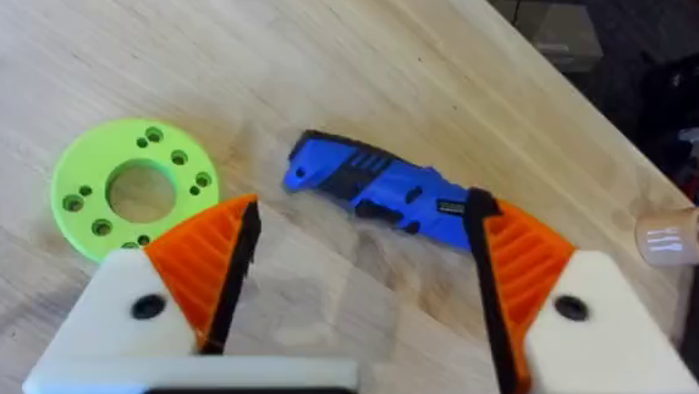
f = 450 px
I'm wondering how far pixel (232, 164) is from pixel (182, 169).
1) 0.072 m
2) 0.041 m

2

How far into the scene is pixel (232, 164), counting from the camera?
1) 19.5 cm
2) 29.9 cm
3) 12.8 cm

2

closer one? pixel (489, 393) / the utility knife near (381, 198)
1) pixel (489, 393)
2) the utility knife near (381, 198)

2

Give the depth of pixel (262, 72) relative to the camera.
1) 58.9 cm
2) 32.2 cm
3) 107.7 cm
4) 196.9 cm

2

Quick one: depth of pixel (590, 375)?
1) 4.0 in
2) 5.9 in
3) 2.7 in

1

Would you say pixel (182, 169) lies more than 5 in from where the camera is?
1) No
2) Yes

2

